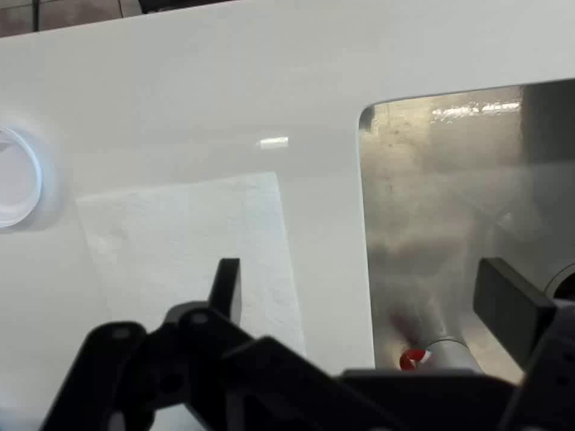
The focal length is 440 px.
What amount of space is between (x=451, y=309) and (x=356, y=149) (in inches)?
12.24

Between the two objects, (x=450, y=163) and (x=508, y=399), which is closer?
(x=508, y=399)

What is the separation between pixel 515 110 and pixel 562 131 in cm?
5.6

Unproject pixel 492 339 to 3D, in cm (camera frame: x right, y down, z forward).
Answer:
(26.6, 16.1, 57.8)

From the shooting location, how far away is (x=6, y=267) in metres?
0.427

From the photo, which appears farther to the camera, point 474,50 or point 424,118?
point 424,118

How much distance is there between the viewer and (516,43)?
1.113ft

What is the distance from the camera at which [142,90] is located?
1.225 ft

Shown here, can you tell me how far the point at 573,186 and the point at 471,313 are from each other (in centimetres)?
19.1

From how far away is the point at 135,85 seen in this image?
0.373m

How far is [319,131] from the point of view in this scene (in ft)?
1.194

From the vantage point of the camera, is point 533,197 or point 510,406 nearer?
point 510,406

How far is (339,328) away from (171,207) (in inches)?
7.37

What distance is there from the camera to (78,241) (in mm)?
411

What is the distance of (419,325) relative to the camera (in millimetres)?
576

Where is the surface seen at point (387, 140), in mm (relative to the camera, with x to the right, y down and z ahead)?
(116, -87, 515)

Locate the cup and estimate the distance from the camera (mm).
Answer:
(451, 352), 567 mm

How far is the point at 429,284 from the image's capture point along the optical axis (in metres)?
0.559
